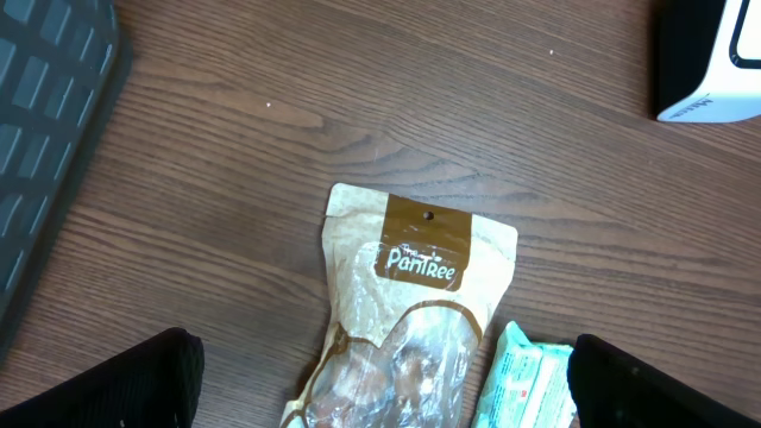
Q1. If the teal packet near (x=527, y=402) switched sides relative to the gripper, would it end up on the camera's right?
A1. no

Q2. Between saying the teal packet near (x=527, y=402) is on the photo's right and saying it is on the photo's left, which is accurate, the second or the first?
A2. the first

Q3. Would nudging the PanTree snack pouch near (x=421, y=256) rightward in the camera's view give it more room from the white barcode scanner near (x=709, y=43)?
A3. no

